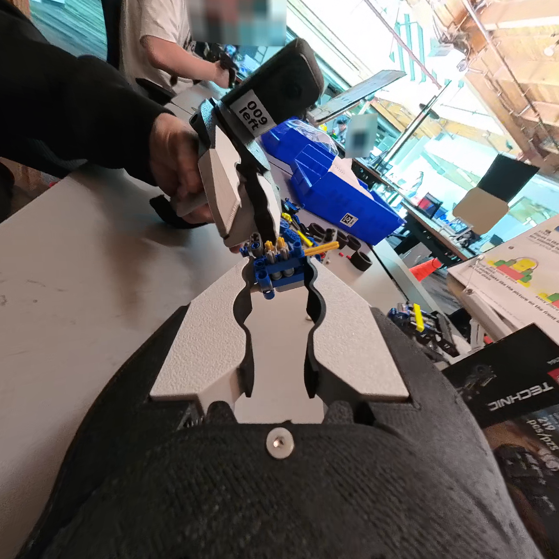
distance from camera to the point at (431, 205)? In feet, please. Tell me briefly.
The range from the camera to the point at (431, 205) is 13.2ft.
From where this photo was taken, how far away is the point at (485, 34)? In feet, please. Tell me briefly.
In camera coordinates, the point at (485, 34) has a depth of 11.5ft.
Please estimate how far the point at (220, 300) lies from the point at (431, 205). In feet, please. Tell me briefly.
From the point at (220, 300) to the point at (431, 205) it is 16.1ft.
Can you tell if the point at (297, 102) is closer to the camera than the point at (312, 19)? Write 1 for yes and 0 for no.
1
